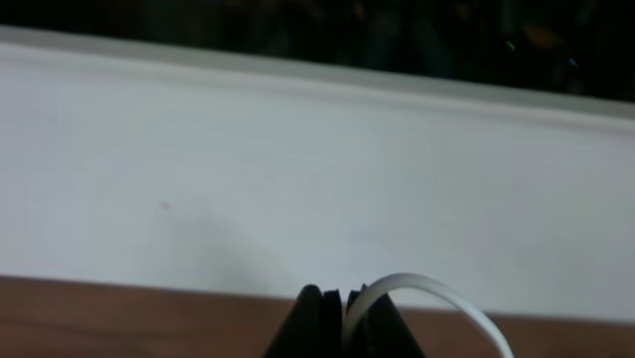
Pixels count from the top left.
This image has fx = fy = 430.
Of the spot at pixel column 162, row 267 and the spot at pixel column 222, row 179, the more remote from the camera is the spot at pixel column 162, row 267.
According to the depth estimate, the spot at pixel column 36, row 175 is 589 millimetres from the camera.
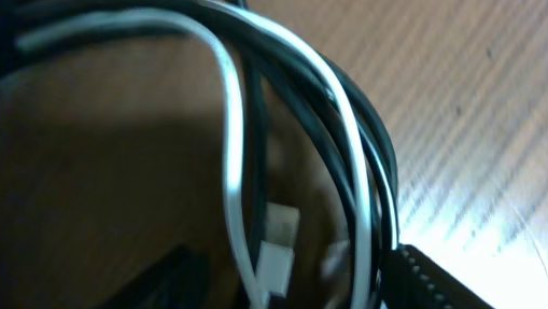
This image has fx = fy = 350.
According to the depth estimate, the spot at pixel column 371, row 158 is 102 millimetres from the camera.
